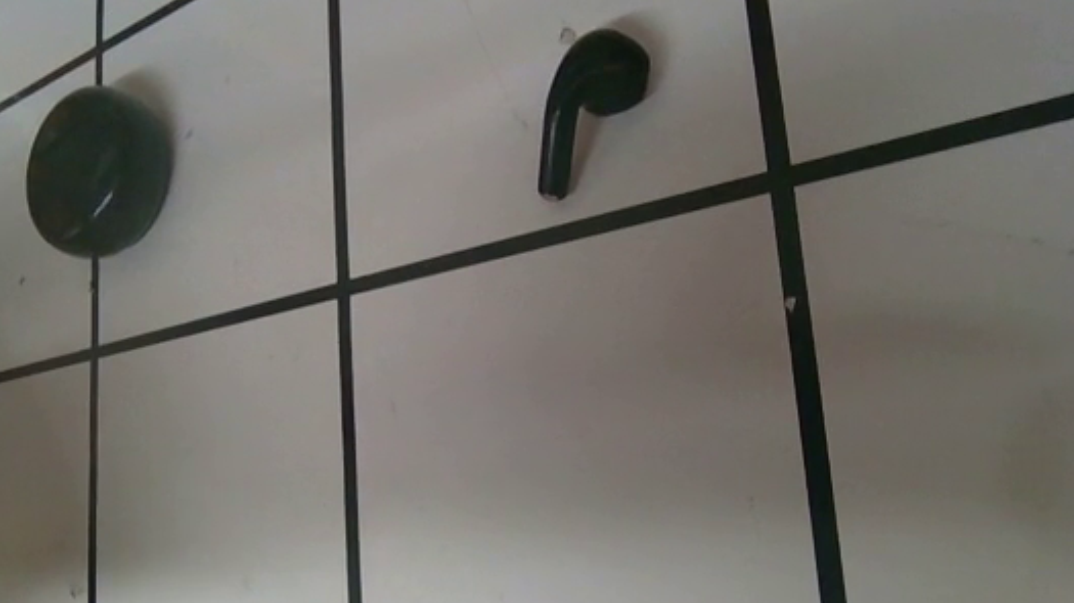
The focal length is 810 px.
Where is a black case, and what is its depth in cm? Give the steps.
Pixel: (99, 170)
Edges: (78, 257), (119, 90)
Span in pixels = sqrt((119 - 78)^2 + (257 - 90)^2) = 172 px
Real span ≈ 4.8 cm
Depth = focal length * real span / span in pixels = 810 * 4.8 / 172 = 22.6 cm
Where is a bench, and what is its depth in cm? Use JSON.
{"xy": [575, 456], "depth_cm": 15.5}
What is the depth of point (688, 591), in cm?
14.1
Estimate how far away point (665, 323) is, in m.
0.148
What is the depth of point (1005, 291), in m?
0.120
